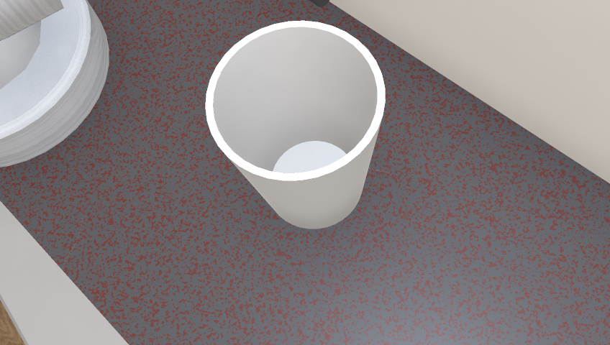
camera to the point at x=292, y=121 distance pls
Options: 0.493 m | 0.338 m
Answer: 0.338 m
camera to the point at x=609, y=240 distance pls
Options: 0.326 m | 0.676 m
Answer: 0.326 m
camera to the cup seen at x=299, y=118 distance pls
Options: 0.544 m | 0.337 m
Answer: 0.337 m
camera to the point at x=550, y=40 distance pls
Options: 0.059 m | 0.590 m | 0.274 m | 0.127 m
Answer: 0.274 m
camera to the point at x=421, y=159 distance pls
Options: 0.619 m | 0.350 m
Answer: 0.350 m
